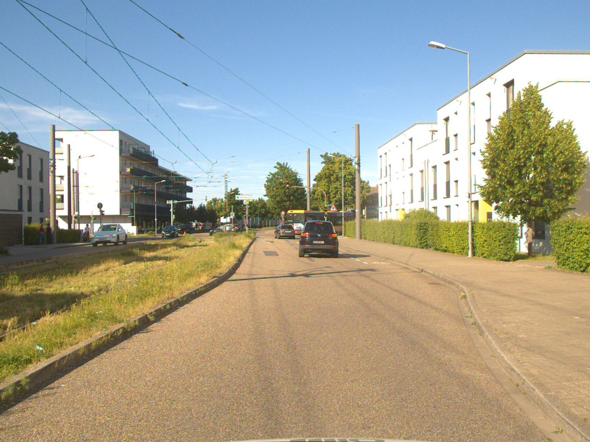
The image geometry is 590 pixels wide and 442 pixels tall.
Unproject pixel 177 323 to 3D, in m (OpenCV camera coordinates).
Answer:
(-1.75, 1.46, 8.92)

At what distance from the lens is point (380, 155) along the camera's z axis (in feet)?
206

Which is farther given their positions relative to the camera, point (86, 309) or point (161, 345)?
point (86, 309)

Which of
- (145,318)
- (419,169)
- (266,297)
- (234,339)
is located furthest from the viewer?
(419,169)

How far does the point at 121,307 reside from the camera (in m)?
9.65

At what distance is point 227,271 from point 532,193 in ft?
39.6

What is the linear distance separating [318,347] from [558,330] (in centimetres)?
318

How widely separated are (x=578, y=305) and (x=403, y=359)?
185 inches

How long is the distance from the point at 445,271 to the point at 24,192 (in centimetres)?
4874

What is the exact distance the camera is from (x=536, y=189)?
868 inches

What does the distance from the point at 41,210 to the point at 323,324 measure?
57905mm

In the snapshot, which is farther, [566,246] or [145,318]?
[566,246]

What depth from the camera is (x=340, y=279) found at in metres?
16.5

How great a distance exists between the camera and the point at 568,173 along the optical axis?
21453 mm

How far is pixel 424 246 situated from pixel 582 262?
1671 cm

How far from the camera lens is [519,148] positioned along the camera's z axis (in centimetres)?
2227

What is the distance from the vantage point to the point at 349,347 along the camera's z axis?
24.4 ft

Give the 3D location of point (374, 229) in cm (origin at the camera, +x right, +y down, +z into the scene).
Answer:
(637, 65, 4761)

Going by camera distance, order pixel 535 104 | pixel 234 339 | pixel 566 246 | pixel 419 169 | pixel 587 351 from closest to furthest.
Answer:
pixel 587 351, pixel 234 339, pixel 566 246, pixel 535 104, pixel 419 169

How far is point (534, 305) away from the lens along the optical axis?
10.2 metres

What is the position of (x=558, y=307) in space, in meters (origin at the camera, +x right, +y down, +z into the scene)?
(4.45, 1.38, 9.96)

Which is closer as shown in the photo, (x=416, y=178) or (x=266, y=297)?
(x=266, y=297)

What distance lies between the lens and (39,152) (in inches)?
2384
